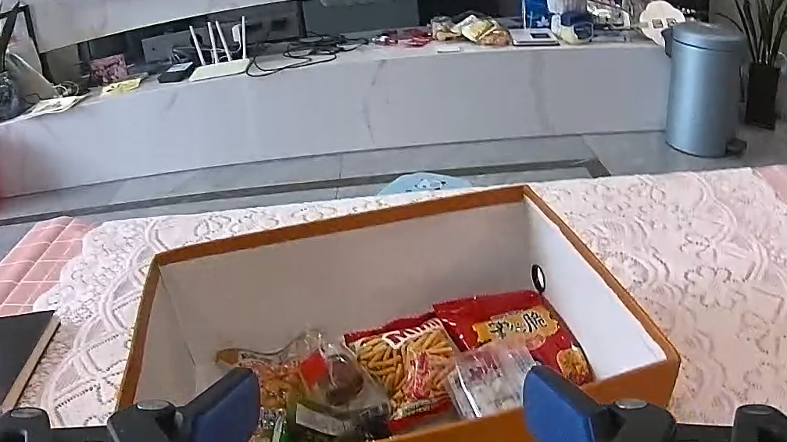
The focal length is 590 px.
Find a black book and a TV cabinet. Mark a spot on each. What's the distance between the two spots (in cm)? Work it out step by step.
Black book: at (5, 350), depth ≈ 48.3 cm
TV cabinet: at (310, 108), depth ≈ 182.4 cm
Offset in the image plane ≈ 54.5 cm
Depth offset = 182.4 - 48.3 = 134.1 cm
Distance = √(offset in the image plane² + depth offset²) = √(54.5² + 134.1²) = 144.8 cm
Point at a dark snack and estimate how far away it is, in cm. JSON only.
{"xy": [338, 381], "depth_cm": 38.2}
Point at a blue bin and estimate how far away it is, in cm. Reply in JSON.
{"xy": [701, 84], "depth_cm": 156.5}
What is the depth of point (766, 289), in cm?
47.6
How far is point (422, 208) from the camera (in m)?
0.438
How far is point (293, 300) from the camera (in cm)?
45.3
